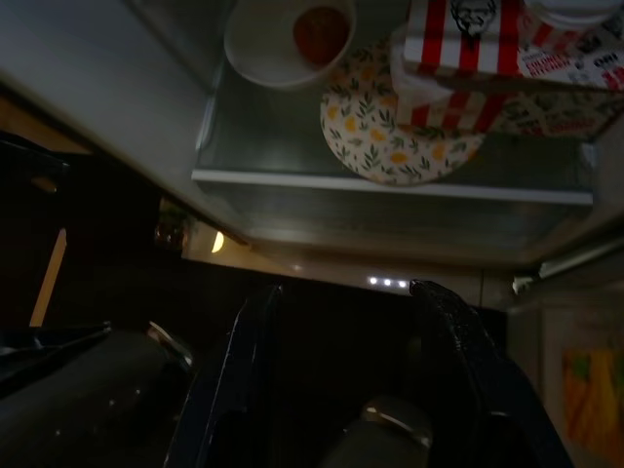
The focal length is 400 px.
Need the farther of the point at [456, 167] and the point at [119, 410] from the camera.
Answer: The point at [456, 167].
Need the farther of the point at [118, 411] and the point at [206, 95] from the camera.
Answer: The point at [206, 95].
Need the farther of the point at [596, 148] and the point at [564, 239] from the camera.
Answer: The point at [564, 239].
